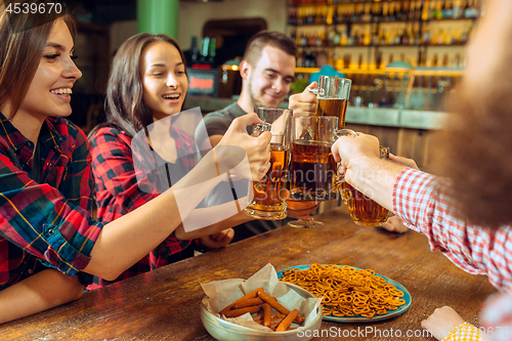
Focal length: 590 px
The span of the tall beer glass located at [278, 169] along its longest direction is 21.2 cm.
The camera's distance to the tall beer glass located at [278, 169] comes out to 110.8 cm.
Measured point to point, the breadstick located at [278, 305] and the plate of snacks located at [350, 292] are 19.6 cm apart.
